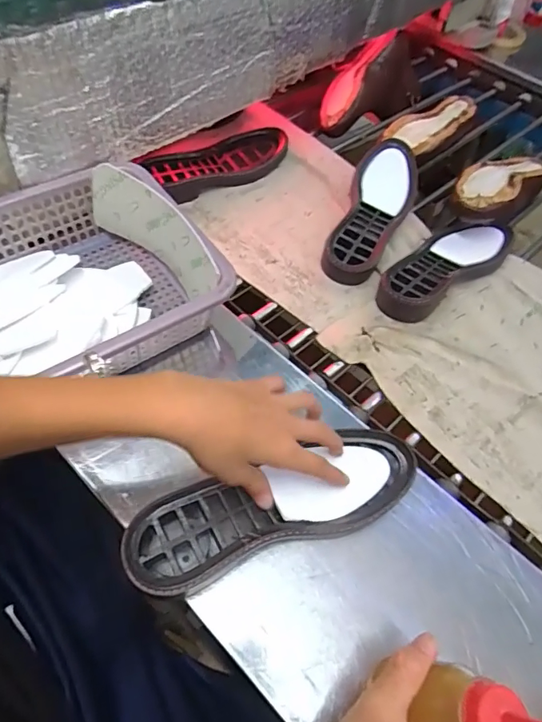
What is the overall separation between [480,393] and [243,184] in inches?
17.42

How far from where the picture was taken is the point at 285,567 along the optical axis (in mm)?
386

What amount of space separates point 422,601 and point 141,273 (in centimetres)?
43.3

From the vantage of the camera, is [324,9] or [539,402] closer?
[539,402]

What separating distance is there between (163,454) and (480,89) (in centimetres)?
93.0

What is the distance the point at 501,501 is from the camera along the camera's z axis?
0.46m

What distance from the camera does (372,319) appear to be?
57.0cm

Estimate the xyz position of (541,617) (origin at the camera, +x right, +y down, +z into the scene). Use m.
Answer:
(0.222, 0.211, 0.378)

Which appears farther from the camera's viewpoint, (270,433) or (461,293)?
(461,293)

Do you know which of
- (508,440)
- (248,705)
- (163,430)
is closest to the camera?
(163,430)

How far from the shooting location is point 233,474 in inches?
13.69

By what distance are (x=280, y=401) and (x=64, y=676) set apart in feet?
0.91

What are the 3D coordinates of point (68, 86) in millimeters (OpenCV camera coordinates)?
(-205, -278, 466)

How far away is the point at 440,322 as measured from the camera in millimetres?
569

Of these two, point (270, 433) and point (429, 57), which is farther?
point (429, 57)

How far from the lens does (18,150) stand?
47.2 centimetres

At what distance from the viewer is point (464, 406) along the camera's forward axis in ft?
1.68

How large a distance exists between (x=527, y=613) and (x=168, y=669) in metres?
0.32

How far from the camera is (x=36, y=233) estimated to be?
524 mm

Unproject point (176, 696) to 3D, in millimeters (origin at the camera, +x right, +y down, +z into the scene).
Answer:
(-88, 311, 425)

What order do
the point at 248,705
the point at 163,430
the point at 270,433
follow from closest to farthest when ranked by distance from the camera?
the point at 163,430 < the point at 270,433 < the point at 248,705

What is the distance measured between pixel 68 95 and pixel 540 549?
64.2 cm

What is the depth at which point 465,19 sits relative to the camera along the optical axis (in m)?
0.90
